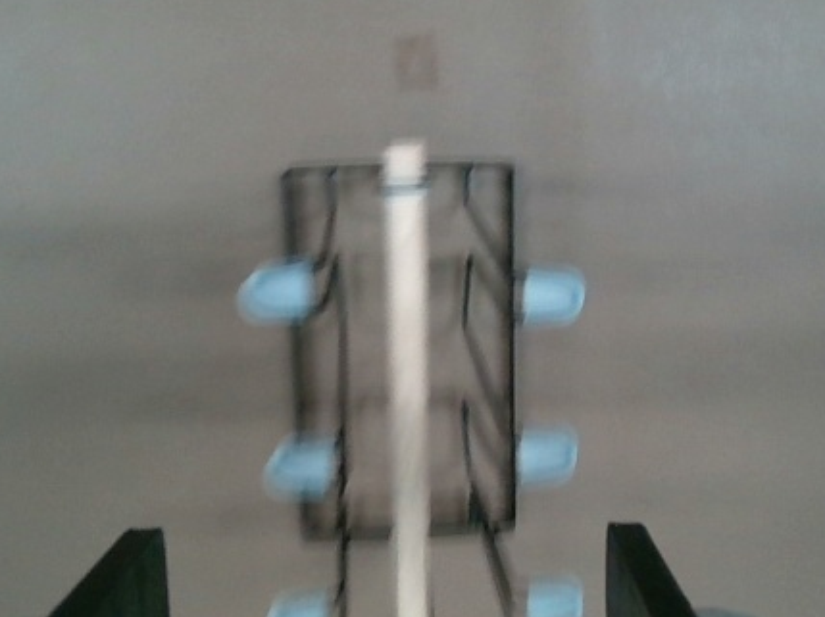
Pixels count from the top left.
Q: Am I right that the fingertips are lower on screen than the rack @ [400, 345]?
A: Yes.
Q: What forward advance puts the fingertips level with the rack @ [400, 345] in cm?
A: 11.0 cm.
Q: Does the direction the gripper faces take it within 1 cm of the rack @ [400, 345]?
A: No.
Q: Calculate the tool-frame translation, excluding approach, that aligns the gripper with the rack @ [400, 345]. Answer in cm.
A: 0.3 cm left and 2.1 cm up.
